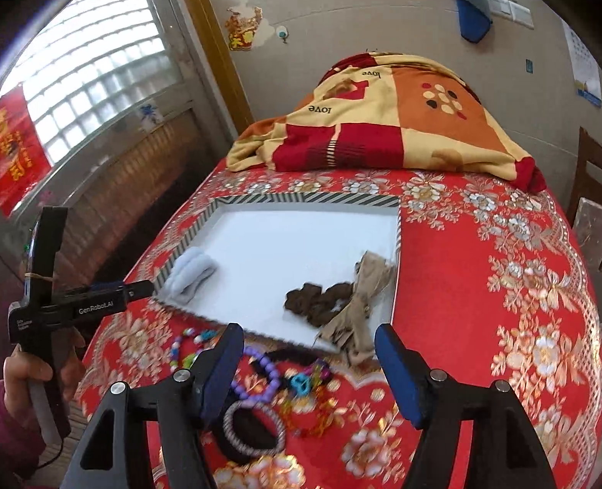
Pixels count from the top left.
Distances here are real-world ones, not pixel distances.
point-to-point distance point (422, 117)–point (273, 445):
59.8 cm
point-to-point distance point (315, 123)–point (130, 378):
61.5 cm
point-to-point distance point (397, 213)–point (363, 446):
30.0 cm
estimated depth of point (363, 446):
14.8 cm
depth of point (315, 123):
50.5 cm
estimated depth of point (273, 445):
15.8 cm
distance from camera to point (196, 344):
24.3 cm
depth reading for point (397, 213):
32.7 cm
